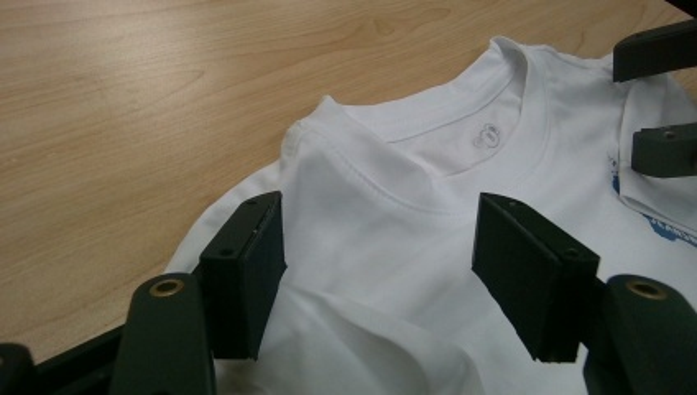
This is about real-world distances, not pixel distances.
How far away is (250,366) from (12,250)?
0.260 ft

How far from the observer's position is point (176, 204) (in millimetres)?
118

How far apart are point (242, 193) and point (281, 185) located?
19mm

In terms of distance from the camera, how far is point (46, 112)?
12.8cm

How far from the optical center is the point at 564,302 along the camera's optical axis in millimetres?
67

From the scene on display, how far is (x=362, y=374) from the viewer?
84 millimetres

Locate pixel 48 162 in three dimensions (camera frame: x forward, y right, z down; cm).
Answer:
(11.7, -9.9, -1.2)

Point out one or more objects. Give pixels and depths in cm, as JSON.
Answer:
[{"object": "T-shirt", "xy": [411, 165], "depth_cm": 13.9}]

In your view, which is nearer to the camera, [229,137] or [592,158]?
[229,137]

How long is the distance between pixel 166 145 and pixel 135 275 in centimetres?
5.0

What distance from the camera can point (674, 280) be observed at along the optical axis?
0.14 m

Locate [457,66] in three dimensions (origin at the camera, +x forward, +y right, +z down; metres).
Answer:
(0.196, 0.060, -0.072)

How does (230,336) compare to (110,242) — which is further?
(110,242)

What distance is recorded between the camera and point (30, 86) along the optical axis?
5.21 inches

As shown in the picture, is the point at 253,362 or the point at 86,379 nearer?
the point at 86,379

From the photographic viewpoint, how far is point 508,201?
0.09m

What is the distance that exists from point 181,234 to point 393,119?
100mm

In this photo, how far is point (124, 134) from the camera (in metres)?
0.13
